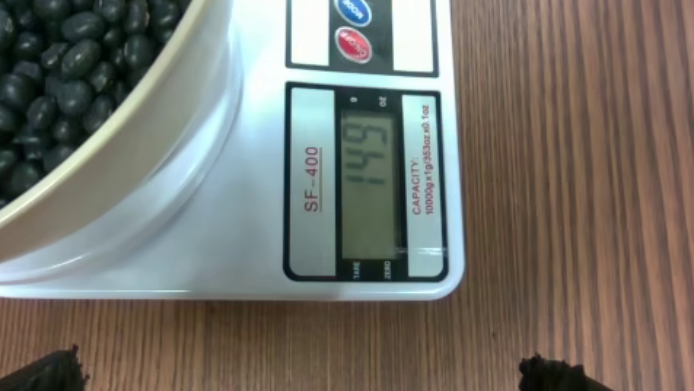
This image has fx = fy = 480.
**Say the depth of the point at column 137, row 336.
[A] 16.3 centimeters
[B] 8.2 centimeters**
A

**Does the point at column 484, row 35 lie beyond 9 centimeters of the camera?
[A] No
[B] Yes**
B

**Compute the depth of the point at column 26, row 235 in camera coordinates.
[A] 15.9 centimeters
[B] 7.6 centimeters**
B

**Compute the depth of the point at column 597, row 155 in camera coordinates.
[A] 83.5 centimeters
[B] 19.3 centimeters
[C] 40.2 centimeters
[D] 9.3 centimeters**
B

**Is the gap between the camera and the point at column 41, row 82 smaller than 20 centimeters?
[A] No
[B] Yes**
B

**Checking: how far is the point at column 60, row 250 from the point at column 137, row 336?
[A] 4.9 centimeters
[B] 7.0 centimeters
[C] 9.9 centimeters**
A

